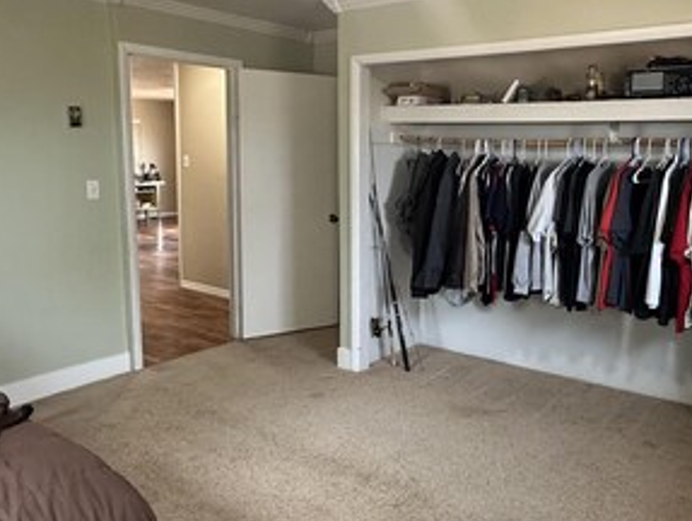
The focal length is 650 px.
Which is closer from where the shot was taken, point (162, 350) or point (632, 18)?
point (632, 18)

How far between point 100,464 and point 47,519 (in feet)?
0.78

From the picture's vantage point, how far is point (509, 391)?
11.8 ft

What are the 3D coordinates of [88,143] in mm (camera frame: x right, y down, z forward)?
(-1427, -670, 3793)

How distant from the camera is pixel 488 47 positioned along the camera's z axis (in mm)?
3135

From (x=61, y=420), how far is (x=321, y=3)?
2711mm

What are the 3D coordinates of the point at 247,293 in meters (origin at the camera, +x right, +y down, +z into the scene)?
(-0.65, 0.21, 4.59)

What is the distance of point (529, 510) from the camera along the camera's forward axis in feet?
8.11

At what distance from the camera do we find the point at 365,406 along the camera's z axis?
3461 mm

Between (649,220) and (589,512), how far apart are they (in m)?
1.32

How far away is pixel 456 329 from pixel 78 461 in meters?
2.96

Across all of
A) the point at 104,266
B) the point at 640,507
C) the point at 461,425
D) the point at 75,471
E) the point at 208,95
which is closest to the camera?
the point at 75,471

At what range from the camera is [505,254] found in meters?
3.47

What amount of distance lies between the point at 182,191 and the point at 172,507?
3849 mm

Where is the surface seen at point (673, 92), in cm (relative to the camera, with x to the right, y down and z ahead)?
(151, -77, 280)

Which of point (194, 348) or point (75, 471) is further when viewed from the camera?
point (194, 348)

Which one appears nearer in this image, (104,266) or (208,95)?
(104,266)

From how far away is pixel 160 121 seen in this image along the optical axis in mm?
11252

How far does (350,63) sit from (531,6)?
114 cm

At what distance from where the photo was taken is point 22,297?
11.9ft

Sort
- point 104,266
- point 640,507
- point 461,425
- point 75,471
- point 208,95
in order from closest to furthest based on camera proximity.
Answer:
1. point 75,471
2. point 640,507
3. point 461,425
4. point 104,266
5. point 208,95

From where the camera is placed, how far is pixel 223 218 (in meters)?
5.82

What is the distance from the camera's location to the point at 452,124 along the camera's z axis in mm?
3904
